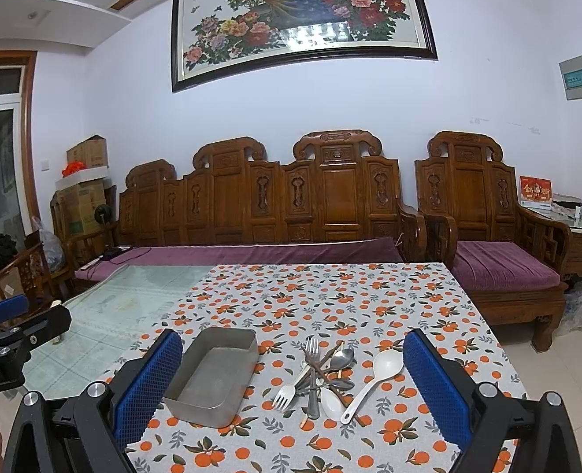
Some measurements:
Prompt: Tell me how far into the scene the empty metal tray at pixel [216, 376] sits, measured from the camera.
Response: ~44.7 centimeters.

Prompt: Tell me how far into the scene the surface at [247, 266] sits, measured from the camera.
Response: ~100.0 centimeters.

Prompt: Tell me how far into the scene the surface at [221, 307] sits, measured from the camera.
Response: ~71.1 centimeters.

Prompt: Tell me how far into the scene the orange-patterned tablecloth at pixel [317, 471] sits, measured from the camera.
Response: ~25.2 centimeters.

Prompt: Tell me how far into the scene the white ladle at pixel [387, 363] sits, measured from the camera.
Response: ~42.4 centimeters.

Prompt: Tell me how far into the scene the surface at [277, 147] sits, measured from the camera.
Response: ~164.6 centimeters.

